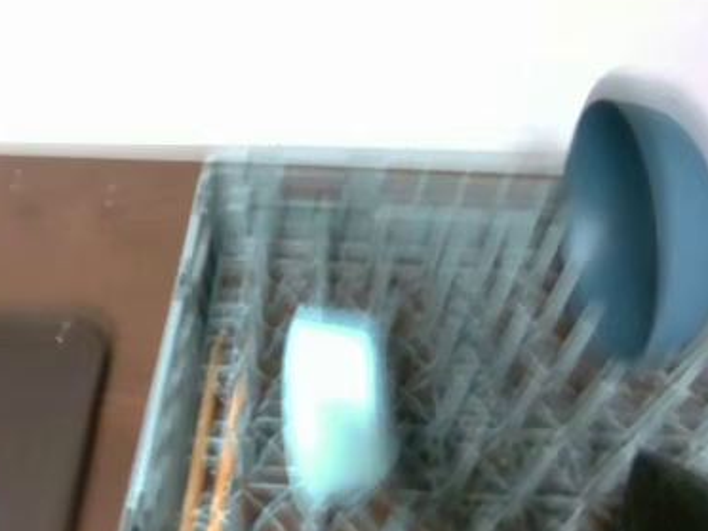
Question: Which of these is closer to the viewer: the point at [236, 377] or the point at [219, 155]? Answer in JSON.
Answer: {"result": "point at [236, 377]"}

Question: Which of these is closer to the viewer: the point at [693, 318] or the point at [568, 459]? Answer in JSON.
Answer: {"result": "point at [693, 318]"}

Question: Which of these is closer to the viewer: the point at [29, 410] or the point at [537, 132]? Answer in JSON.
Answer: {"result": "point at [29, 410]"}

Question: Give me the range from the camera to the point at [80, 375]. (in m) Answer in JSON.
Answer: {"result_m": 0.51}

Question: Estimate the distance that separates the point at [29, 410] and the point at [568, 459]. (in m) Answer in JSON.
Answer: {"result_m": 0.44}

